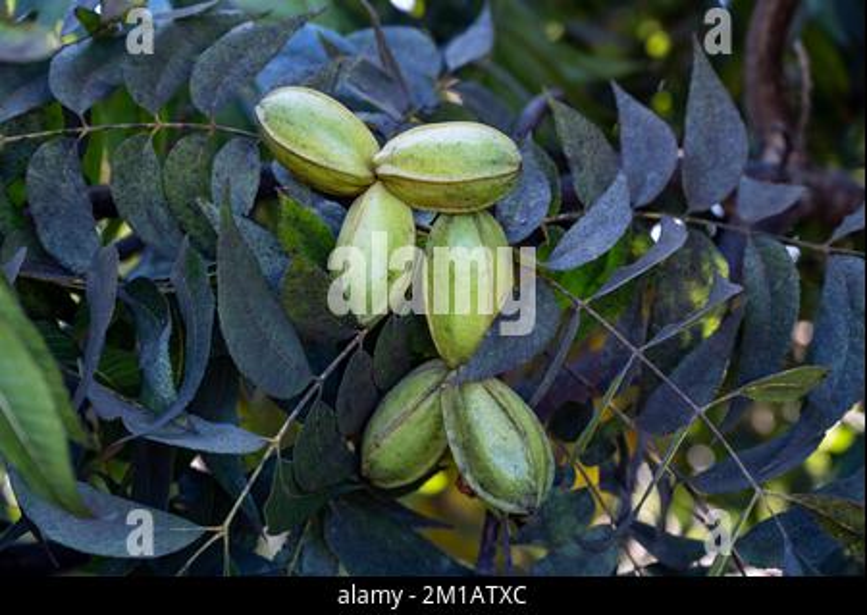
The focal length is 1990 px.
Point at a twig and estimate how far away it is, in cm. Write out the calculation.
Pixel: (677, 392)
Endpoints: (550, 278), (785, 533)
Apparent span = √((785 - 550)² + (533 - 278)²) = 347 px
Physical span ≈ 11.7 cm
Depth = focal length × physical span / apparent span = 1990 × 11.7 / 347 = 67.1 cm
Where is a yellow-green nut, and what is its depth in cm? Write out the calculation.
Pixel: (465, 282)
Endpoints: (453, 367), (474, 214)
Apparent span = √((474 - 453)² + (367 - 214)²) = 154 px
Physical span ≈ 4.8 cm
Depth = focal length × physical span / apparent span = 1990 × 4.8 / 154 = 62.0 cm
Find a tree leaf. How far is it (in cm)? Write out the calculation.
Pixel: (193, 328)
Endpoints: (180, 415), (187, 241)
Apparent span = √((187 - 180)² + (415 - 241)²) = 174 px
Physical span ≈ 5.5 cm
Depth = focal length × physical span / apparent span = 1990 × 5.5 / 174 = 62.9 cm
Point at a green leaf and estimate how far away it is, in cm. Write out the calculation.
Pixel: (257, 320)
Endpoints: (222, 211), (288, 398)
Apparent span = √((288 - 222)² + (398 - 211)²) = 198 px
Physical span ≈ 6.2 cm
Depth = focal length × physical span / apparent span = 1990 × 6.2 / 198 = 62.3 cm
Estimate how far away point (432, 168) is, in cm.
61.8
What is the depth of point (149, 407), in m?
0.63
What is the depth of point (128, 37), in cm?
69.6
